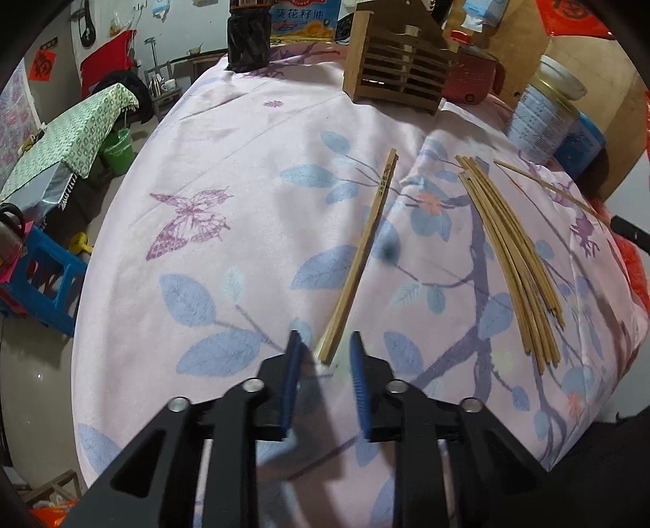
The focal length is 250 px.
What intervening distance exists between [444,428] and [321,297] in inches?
3.86

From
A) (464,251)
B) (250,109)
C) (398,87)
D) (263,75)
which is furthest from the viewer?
(263,75)

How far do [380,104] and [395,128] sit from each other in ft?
0.233

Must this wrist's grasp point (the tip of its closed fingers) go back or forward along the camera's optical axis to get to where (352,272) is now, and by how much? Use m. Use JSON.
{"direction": "forward", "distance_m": 0.024}

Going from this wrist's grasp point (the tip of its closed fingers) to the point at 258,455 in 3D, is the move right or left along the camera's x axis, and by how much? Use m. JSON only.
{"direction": "left", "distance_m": 0.033}

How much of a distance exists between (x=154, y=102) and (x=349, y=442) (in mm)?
2429

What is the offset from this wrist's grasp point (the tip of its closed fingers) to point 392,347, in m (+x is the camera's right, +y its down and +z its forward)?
(0.038, 0.006, 0.005)

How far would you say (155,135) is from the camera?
198 mm

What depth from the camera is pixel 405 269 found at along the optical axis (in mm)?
161

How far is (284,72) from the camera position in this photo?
1.051 ft

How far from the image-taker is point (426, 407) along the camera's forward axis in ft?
0.218

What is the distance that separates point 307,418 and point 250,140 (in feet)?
0.762

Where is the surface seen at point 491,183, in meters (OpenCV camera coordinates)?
(0.196, -0.111, 0.236)

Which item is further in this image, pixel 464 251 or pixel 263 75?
pixel 263 75

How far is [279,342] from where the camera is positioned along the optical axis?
0.128 meters

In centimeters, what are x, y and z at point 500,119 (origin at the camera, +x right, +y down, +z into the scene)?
(40.5, -36.6, 39.0)

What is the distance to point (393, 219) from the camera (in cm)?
18.1

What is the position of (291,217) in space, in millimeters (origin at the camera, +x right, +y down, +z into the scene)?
(-24, -40, 168)

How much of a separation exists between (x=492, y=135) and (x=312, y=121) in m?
0.344

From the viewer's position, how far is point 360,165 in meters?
0.207

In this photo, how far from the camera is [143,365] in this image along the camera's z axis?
0.345 ft

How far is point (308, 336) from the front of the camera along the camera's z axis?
0.132m

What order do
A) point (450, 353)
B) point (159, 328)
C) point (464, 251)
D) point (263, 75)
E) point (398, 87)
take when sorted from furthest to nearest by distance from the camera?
point (263, 75) > point (398, 87) > point (464, 251) > point (450, 353) > point (159, 328)

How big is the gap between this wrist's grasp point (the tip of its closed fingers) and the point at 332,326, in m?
0.010

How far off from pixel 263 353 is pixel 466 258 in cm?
16.3

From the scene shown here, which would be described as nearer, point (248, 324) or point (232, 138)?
point (248, 324)
